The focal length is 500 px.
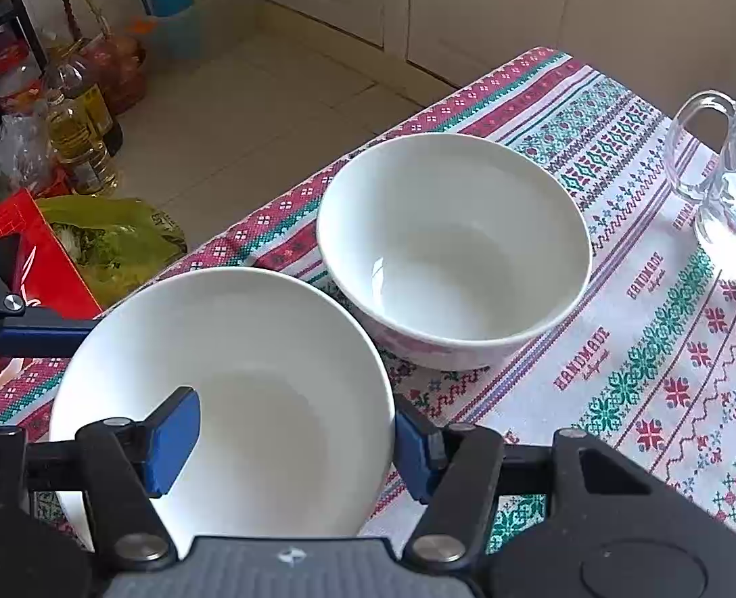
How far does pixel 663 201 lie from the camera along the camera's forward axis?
27.6 cm

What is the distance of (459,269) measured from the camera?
24.3cm

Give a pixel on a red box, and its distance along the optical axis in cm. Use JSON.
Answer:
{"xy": [25, 254], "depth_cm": 41.5}

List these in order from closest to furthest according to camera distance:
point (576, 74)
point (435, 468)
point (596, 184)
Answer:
point (435, 468), point (596, 184), point (576, 74)

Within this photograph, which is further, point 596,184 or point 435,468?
point 596,184

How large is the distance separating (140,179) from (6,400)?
0.993 m

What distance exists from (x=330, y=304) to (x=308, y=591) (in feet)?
0.338

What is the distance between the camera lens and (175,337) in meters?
0.156

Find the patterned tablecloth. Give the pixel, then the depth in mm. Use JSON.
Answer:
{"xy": [647, 362], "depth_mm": 215}

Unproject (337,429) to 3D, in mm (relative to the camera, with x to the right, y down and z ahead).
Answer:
(-9, 39, 146)

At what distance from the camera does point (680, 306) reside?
235 mm

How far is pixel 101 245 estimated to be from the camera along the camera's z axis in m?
0.712

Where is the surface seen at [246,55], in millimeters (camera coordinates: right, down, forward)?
(-345, -732, 1353)

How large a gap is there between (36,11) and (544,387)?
1.574 meters

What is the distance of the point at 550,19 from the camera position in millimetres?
788

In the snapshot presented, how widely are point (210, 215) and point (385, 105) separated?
53.1cm

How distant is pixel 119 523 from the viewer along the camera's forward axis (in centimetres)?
5.8

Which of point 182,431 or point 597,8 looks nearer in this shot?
point 182,431

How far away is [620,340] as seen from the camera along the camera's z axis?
22.2cm
